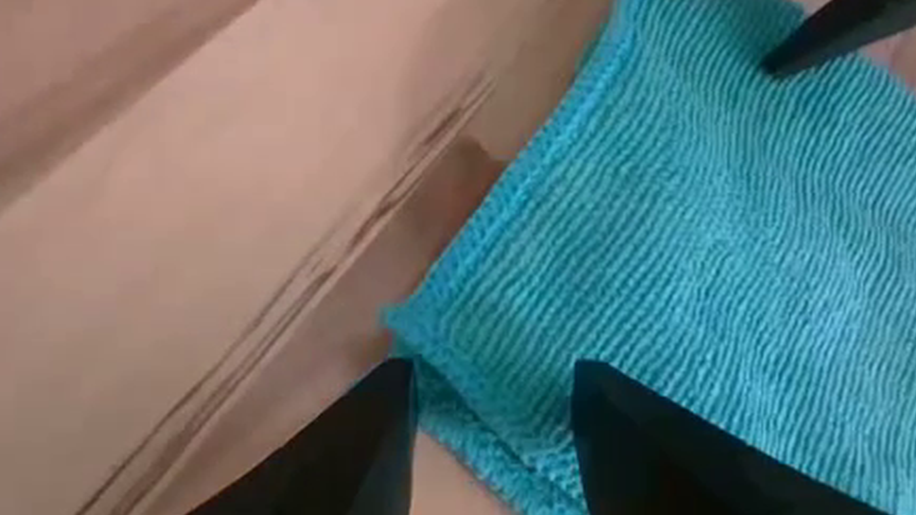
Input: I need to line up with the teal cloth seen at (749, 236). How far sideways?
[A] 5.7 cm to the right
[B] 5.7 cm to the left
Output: A
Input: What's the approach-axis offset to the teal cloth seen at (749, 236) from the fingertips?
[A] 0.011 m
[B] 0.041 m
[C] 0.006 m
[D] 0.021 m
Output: B
